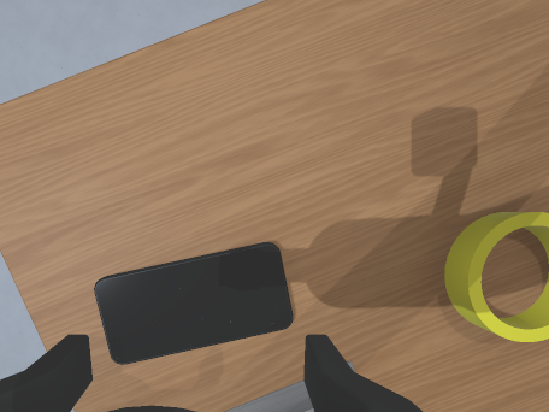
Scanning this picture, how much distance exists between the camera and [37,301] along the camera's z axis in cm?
21.3

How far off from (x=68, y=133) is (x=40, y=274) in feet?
0.353

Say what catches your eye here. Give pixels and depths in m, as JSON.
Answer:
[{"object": "phone", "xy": [194, 302], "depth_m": 0.226}]

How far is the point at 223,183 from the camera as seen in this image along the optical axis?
0.785 feet

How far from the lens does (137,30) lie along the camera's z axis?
94.5 centimetres

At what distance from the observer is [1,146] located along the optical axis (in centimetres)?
21.2

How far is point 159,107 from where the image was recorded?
0.762 ft

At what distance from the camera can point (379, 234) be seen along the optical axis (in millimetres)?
260

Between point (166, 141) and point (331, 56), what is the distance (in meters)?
0.138

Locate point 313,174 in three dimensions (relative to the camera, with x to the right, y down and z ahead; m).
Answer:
(0.028, -0.023, 0.251)

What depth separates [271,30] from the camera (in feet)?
0.812

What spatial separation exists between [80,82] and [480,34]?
0.301 m

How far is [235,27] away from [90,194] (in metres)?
0.163

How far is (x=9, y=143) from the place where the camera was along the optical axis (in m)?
0.213

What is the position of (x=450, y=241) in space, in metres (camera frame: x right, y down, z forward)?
(0.136, 0.029, 0.269)
